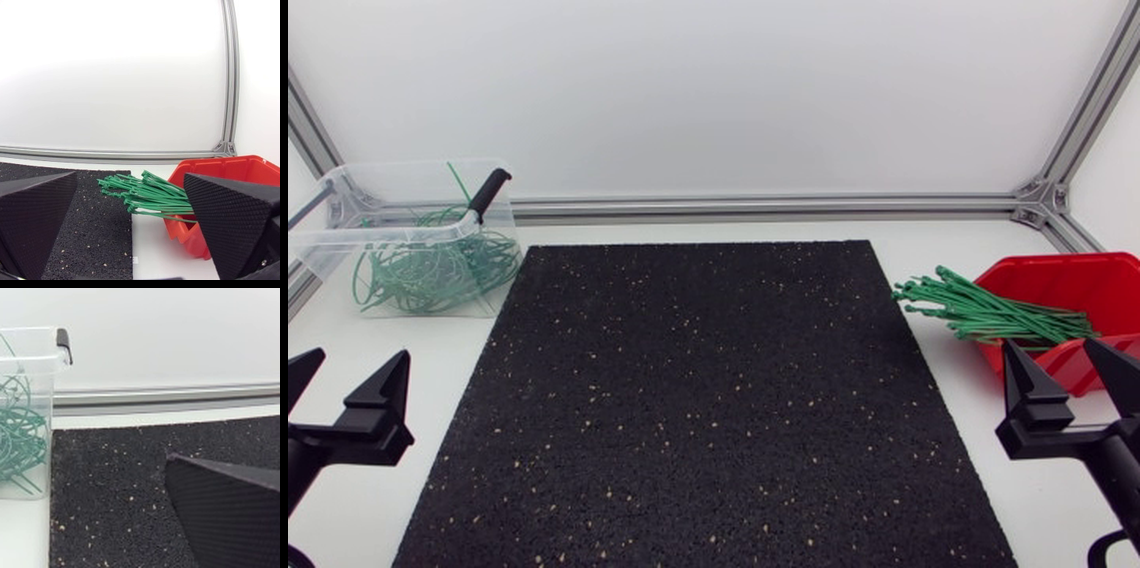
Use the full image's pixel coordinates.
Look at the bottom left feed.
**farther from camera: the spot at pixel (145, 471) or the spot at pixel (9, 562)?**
The spot at pixel (145, 471)

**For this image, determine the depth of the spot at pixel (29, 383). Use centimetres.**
29.2 centimetres

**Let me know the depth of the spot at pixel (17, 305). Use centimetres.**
52.7 centimetres

